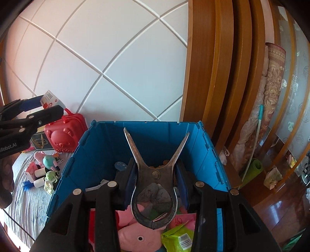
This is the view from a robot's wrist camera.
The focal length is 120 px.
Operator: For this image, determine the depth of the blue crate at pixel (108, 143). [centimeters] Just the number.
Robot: 47.1
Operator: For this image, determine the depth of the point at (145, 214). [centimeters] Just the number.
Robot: 29.1
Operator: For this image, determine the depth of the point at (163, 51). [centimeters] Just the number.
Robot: 51.4
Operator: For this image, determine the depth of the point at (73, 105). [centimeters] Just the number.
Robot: 62.0
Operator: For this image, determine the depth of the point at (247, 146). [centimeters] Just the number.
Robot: 81.2
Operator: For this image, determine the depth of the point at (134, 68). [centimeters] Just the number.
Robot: 55.4
